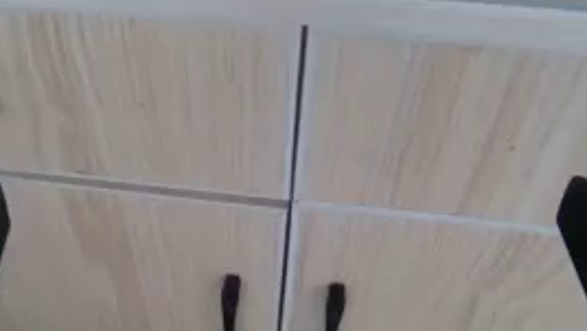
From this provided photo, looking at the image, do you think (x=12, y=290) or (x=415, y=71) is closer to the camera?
(x=415, y=71)

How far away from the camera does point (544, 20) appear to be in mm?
318

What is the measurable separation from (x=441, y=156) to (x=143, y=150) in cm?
16.0

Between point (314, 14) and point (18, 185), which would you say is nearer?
point (314, 14)

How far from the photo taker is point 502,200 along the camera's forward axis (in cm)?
41.5

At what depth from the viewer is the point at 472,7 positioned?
316mm

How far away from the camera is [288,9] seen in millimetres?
314

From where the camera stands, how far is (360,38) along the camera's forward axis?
32.2 centimetres

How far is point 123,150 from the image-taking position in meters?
0.390

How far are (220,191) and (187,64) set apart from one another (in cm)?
10.0

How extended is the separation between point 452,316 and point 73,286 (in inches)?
11.27

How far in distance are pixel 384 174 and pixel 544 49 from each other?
0.107m

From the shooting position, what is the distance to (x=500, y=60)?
33.2cm

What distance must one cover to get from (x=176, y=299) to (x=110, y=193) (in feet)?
0.450

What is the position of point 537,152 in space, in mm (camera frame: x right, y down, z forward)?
(126, -6, 382)

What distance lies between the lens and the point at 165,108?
36.0cm

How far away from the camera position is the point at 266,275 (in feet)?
1.599

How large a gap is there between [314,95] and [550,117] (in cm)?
11.7

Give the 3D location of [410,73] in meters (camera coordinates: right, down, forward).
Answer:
(0.053, -0.042, 0.338)

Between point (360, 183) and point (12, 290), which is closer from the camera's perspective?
point (360, 183)

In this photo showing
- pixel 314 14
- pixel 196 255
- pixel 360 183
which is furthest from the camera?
pixel 196 255

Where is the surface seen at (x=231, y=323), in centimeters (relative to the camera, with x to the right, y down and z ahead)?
(-4.8, 12.1, 53.2)

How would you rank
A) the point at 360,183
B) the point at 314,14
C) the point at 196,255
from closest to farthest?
the point at 314,14, the point at 360,183, the point at 196,255
